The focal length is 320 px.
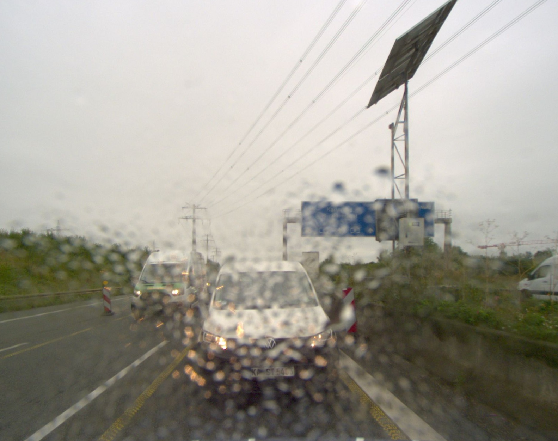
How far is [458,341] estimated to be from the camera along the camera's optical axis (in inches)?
167

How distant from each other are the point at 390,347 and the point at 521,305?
217 cm

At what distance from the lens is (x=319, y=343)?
3.59 m

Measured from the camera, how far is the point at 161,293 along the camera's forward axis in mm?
10429

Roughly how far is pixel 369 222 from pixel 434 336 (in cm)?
3654

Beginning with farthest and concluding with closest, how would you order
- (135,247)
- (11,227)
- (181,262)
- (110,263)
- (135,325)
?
1. (135,247)
2. (110,263)
3. (11,227)
4. (181,262)
5. (135,325)

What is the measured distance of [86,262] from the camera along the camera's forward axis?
3995 cm

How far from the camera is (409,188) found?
8453mm

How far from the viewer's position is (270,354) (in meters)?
3.32

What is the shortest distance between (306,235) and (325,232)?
233 centimetres

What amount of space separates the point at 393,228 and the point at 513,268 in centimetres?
3397

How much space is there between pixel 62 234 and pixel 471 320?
165ft

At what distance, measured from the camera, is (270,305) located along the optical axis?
547 cm

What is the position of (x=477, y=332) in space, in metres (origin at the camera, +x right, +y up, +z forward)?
(2.41, -1.37, 3.95)

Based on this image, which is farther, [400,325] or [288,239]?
[288,239]

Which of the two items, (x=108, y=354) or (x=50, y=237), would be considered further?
(x=50, y=237)

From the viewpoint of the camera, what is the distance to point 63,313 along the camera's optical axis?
1434 cm

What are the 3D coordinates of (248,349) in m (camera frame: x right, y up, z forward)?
(-0.34, -1.43, 3.37)

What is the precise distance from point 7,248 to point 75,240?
43.5ft

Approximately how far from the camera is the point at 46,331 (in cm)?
953

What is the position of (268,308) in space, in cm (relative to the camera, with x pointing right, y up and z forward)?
(-19, -154, 544)

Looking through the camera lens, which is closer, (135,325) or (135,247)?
(135,325)

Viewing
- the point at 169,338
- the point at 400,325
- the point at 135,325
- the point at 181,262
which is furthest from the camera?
the point at 181,262
